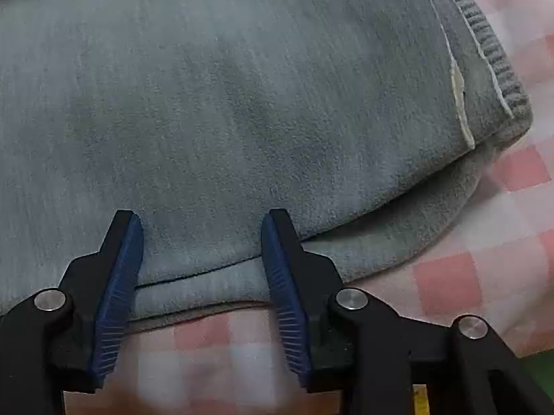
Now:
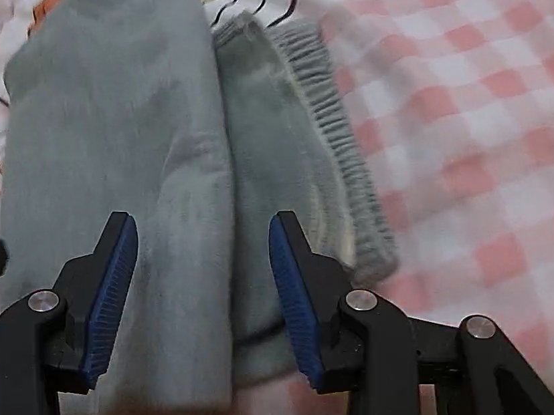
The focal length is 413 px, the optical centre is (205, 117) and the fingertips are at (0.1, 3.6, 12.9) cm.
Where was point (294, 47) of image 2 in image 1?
out of view
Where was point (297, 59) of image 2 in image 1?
out of view
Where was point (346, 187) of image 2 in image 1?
[476, 34]
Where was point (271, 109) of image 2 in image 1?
out of view
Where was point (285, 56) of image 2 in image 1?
out of view
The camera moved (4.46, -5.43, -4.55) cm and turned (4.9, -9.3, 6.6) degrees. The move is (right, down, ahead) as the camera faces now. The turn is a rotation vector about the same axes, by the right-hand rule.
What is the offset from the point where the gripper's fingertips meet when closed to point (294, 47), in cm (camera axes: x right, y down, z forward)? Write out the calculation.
Match in image 1: out of view, so can't triangulate
Estimated depth: about 17.5 cm
Right of the camera = (x - centre x) * depth / focal length = (294 - 205) * 17.5 / 413 = 3.8 cm
Down from the camera = (y - centre y) * depth / focal length = (47 - 117) * 17.5 / 413 = -3.0 cm
Offset = (right, down, depth) - fingertips = (3.8, -3.0, 17.5) - (0.1, 3.6, 12.9) = (3.7, -6.6, 4.6) cm
Between the fingers? no
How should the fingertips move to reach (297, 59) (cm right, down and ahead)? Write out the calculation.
Match in image 1: out of view, so can't triangulate
Estimated depth: about 17.1 cm
Right of the camera = (x - centre x) * depth / focal length = (297 - 205) * 17.1 / 413 = 3.8 cm
Down from the camera = (y - centre y) * depth / focal length = (59 - 117) * 17.1 / 413 = -2.4 cm
Offset = (right, down, depth) - fingertips = (3.8, -2.4, 17.1) - (0.1, 3.6, 12.9) = (3.7, -6.0, 4.2) cm
Between the fingers? no
